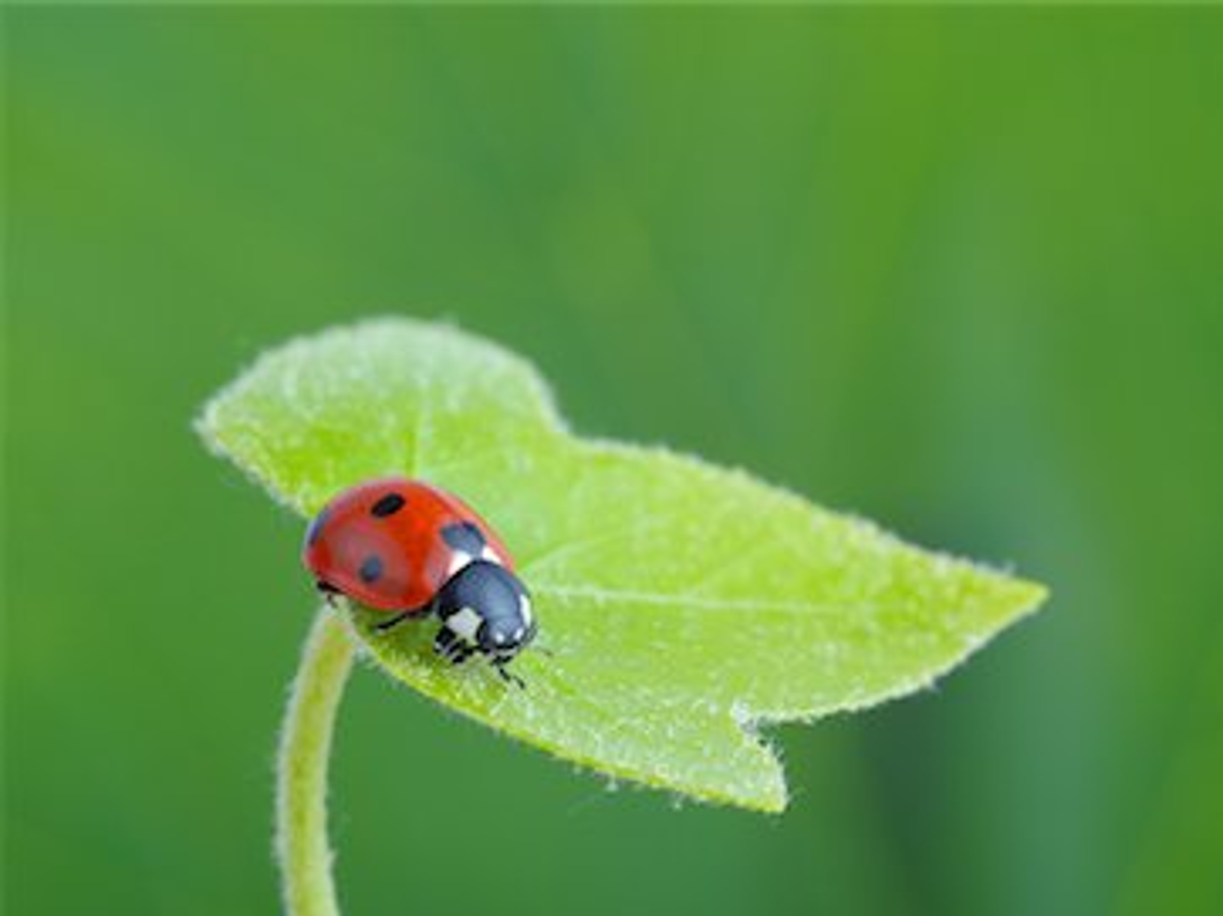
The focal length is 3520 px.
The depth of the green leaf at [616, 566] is 9.7 cm.
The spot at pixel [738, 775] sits 8.6 cm from the camera.
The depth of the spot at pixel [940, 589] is 9.8 cm.
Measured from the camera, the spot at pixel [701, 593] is 9.6 cm away.
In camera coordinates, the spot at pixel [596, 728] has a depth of 8.7 cm.
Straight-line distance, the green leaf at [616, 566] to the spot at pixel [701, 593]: 0.3 cm.
